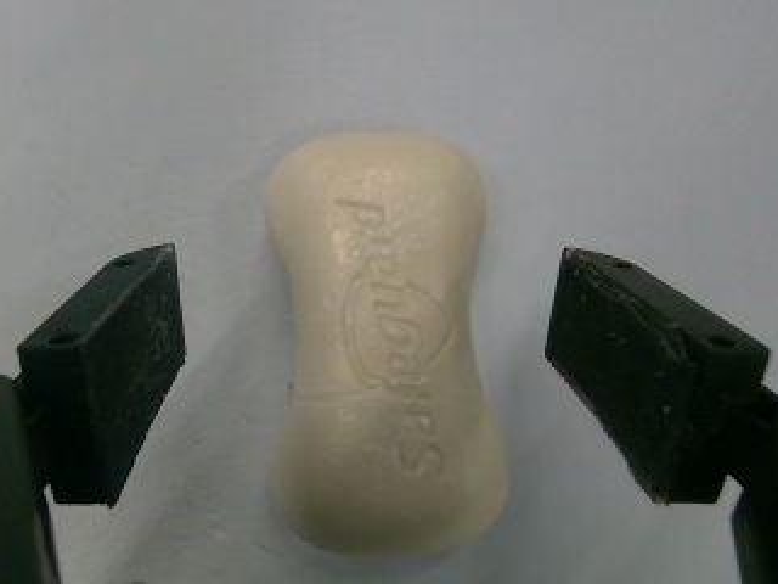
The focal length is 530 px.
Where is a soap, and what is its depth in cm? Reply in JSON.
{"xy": [387, 478], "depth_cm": 10.4}
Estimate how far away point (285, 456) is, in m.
0.113
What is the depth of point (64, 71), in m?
0.147
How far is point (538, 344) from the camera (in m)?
0.140
